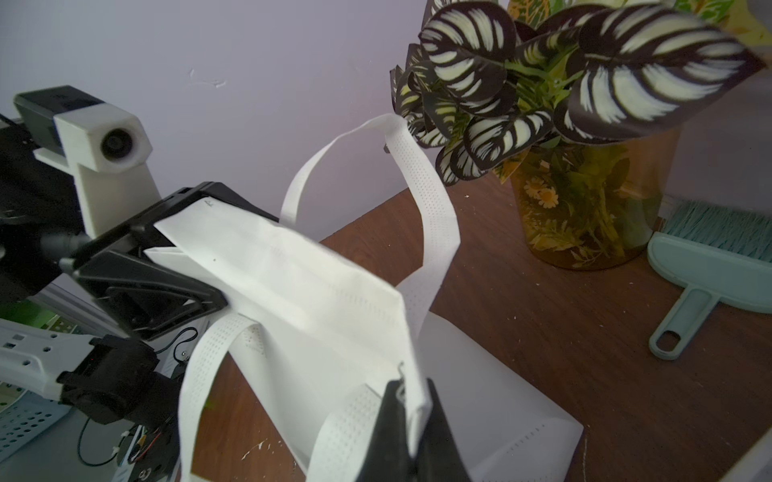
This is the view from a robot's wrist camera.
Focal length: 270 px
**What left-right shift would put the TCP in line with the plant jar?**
right: 7.3 inches

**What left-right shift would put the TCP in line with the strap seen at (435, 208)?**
right: 0.9 inches

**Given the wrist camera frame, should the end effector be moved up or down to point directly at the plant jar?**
up

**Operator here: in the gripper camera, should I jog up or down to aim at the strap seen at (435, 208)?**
up

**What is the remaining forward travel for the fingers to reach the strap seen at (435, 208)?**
3.9 inches

